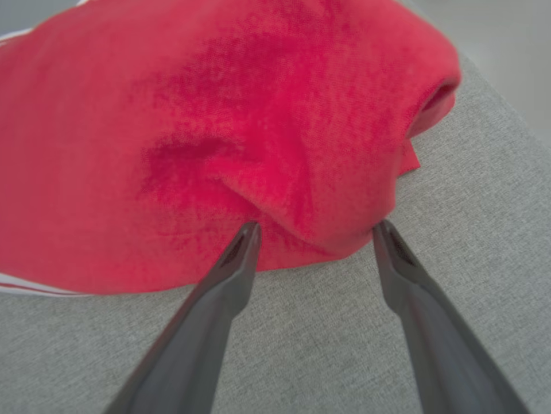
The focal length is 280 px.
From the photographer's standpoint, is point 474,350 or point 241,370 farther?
point 241,370

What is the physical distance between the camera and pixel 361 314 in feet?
0.457

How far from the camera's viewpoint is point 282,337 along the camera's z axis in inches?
5.56

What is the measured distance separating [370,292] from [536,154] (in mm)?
131

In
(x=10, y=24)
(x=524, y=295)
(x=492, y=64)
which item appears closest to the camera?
(x=524, y=295)

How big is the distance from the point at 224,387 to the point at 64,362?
85 millimetres

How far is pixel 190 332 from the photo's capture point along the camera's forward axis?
6.7 centimetres

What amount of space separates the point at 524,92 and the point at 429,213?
0.115 m

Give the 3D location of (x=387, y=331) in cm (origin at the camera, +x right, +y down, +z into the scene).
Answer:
(5.5, 6.2, 13.6)

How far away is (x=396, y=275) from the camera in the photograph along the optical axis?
79 millimetres

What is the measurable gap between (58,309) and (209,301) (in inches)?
5.23

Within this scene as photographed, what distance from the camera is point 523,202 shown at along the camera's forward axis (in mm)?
146

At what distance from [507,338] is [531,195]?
0.080 meters

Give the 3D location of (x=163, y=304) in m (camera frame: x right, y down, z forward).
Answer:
(-0.056, 0.050, 0.151)

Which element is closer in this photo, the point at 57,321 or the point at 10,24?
the point at 57,321

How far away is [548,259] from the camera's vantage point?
138 millimetres

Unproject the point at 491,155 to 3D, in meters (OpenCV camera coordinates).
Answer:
(0.127, -0.030, 0.154)

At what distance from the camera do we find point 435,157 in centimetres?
15.9

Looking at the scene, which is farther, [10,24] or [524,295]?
[10,24]

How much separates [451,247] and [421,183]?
1.53 inches

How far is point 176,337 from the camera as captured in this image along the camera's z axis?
0.066 m

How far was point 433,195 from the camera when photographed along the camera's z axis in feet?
0.505

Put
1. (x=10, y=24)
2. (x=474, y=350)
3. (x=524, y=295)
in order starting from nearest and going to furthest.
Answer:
(x=474, y=350)
(x=524, y=295)
(x=10, y=24)
